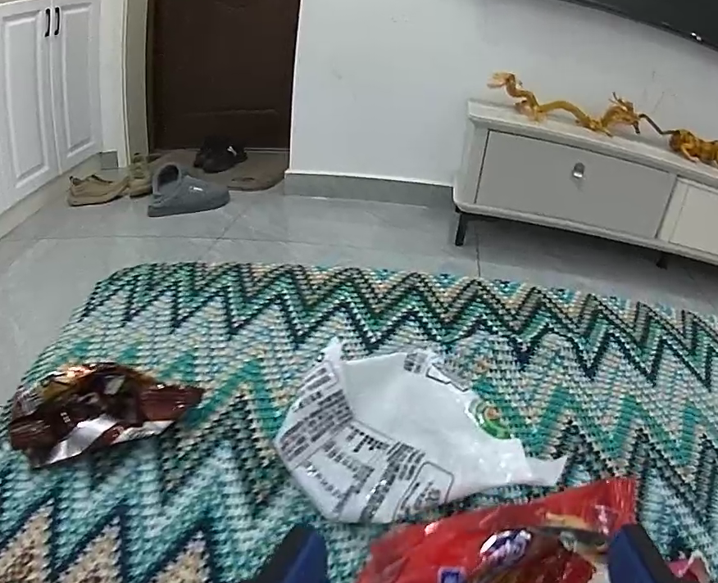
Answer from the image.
Operator: I want to know how far pixel (x=104, y=350) is from the camera. [feet]
Robot: roughly 0.9 feet
Operator: What is the depth value of pixel (x=50, y=329) in feet?
Robot: roughly 3.8 feet
Operator: Which one is closer to the lens, pixel (x=689, y=261) or pixel (x=302, y=350), in this image?
Robot: pixel (x=302, y=350)
Operator: How big is the depth gap between pixel (x=199, y=78) and pixel (x=339, y=47) in feet?
Robot: roughly 2.3 feet
Operator: Give the 3D distance separating pixel (x=104, y=350) and pixel (x=504, y=161). [feet]
Robot: roughly 4.2 feet
